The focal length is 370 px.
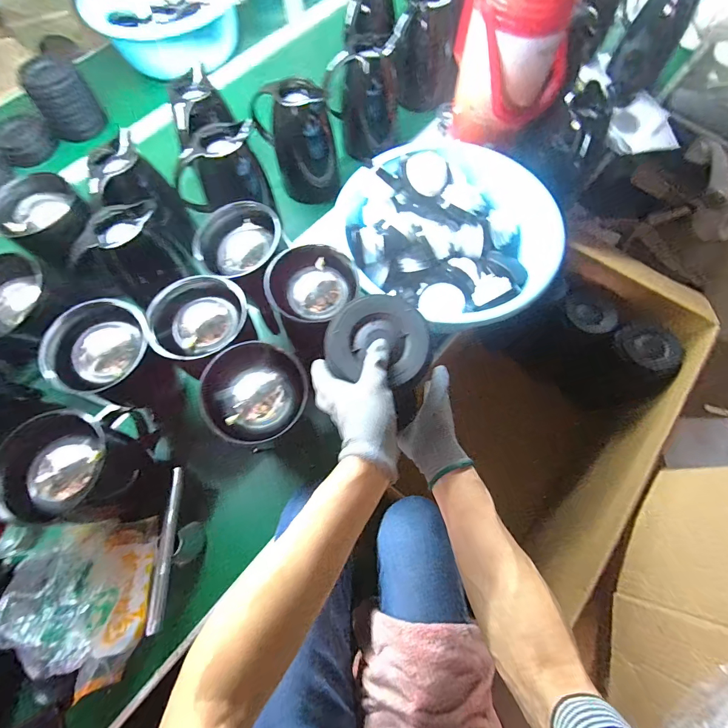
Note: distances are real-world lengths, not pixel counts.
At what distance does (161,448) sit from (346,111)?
2.533 feet

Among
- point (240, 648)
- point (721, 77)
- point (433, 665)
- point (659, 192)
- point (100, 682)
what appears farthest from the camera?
point (659, 192)

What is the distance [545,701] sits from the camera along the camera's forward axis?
322 millimetres

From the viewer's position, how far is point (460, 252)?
66.9 centimetres

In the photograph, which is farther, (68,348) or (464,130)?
(464,130)

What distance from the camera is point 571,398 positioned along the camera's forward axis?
0.923 meters

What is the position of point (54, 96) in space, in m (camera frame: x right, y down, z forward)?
(-0.705, -0.609, 0.845)

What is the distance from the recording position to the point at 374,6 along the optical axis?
31.71 inches

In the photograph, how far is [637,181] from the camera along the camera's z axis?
3.870 feet

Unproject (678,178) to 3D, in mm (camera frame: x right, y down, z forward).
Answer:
(924, -546, 1089)

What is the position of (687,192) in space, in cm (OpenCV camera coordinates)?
(95.6, -50.9, 109.8)

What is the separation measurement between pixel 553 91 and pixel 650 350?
54.7cm

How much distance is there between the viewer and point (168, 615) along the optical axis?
0.552 m

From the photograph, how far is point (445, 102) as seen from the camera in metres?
0.869

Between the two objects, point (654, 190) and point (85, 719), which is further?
point (654, 190)

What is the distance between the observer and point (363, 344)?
425 mm

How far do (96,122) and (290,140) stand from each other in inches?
22.52

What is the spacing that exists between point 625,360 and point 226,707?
2.920 feet

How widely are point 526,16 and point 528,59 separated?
6.3 centimetres

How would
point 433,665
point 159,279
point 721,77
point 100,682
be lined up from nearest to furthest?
point 433,665 → point 100,682 → point 159,279 → point 721,77

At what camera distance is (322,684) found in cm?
43.9

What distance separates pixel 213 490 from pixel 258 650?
36.3cm

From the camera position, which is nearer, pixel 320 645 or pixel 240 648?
pixel 240 648
